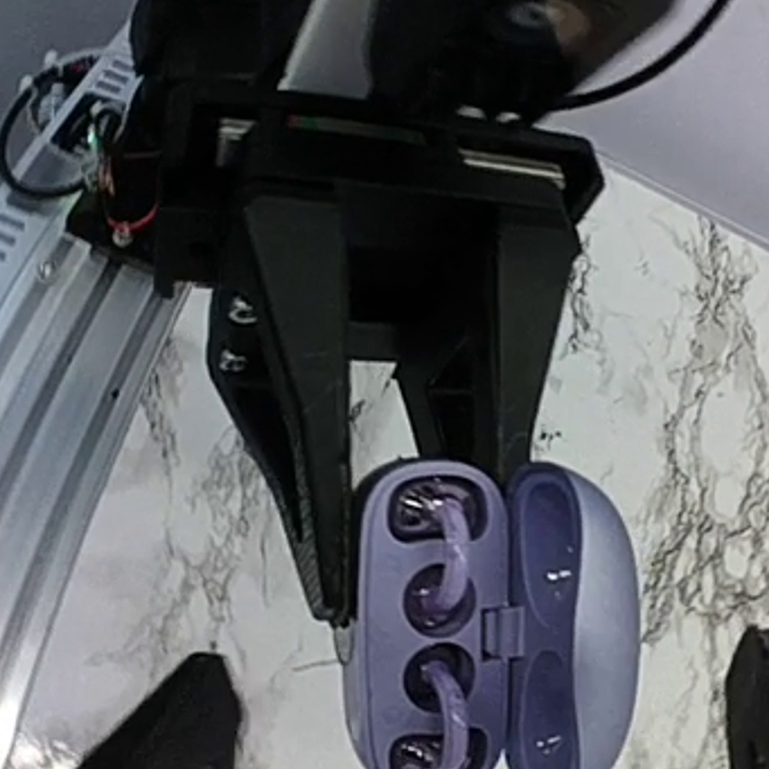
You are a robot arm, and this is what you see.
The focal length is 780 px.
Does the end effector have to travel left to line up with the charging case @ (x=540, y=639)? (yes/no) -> no
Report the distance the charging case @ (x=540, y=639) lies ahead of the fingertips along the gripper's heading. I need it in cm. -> 2.3 cm
